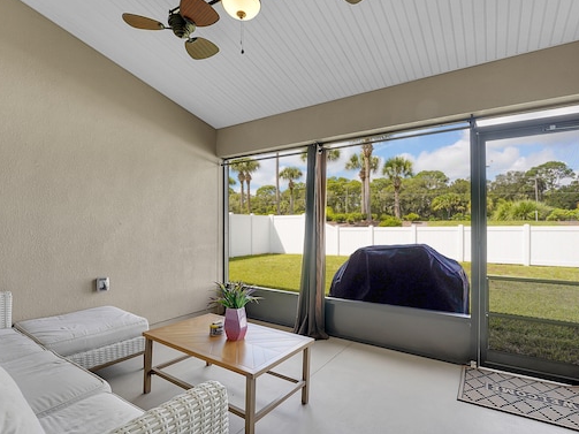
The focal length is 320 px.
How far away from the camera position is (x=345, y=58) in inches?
125

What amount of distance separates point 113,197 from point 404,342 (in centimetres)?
371

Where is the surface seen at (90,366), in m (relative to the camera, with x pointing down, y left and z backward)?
(1.27, 1.68, -2.76)

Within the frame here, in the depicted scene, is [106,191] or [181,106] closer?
[106,191]

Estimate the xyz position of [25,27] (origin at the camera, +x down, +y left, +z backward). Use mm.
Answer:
(-1862, 2581, -3261)

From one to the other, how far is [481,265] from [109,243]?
403cm

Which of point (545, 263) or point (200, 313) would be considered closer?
point (545, 263)

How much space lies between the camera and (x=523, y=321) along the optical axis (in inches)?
115

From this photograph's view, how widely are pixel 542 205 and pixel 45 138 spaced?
15.9ft

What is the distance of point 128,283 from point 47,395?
221 centimetres

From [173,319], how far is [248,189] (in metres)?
2.18

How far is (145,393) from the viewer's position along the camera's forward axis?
265 cm

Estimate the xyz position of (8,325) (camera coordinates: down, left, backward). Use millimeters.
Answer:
(977, 2525, -2957)

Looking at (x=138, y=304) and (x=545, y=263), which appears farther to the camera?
(x=138, y=304)

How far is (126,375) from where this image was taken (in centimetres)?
298

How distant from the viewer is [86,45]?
3.67 metres

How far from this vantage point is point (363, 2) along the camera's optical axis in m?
2.56

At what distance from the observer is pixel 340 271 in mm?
4141

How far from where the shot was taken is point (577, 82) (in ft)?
8.54

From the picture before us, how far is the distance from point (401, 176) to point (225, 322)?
258 centimetres

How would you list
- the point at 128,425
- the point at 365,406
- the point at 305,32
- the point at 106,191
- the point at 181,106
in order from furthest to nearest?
the point at 181,106 → the point at 106,191 → the point at 305,32 → the point at 365,406 → the point at 128,425

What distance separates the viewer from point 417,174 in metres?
3.66

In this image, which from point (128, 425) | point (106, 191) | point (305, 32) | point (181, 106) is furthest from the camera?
point (181, 106)
